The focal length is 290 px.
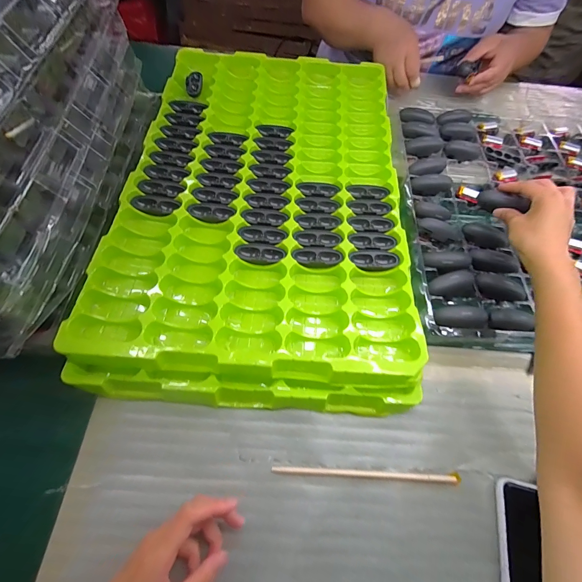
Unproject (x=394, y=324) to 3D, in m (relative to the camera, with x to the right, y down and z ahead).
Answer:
(0.124, 0.040, 0.347)

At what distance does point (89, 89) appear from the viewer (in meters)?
0.37

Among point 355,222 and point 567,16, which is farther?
point 567,16

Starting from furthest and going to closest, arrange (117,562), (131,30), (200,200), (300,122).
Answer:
(131,30)
(300,122)
(200,200)
(117,562)

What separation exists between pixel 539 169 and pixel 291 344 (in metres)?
0.53

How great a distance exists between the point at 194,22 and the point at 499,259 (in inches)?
67.00

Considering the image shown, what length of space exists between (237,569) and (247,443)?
0.10 metres

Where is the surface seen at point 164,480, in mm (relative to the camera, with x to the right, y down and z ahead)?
(-130, 195, 298)

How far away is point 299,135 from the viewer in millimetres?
483

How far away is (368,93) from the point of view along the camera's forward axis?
1.723 ft

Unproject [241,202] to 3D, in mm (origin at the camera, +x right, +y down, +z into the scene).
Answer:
(-70, -125, 411)

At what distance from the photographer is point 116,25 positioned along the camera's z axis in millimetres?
404

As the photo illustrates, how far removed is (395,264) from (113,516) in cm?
41.5

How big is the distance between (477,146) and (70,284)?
64.8 centimetres

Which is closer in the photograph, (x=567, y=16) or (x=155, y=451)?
(x=155, y=451)

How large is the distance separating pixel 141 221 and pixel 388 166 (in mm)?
377

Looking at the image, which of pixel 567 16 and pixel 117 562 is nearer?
pixel 117 562

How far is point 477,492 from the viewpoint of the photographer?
11.90 inches

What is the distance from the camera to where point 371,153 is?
19.11 inches

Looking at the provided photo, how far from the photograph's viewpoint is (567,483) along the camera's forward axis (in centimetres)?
21.3

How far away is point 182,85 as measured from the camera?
51.9 centimetres

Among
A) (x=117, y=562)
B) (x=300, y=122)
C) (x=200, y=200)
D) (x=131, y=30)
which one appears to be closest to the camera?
(x=117, y=562)

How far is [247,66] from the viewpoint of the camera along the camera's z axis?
54.4 centimetres
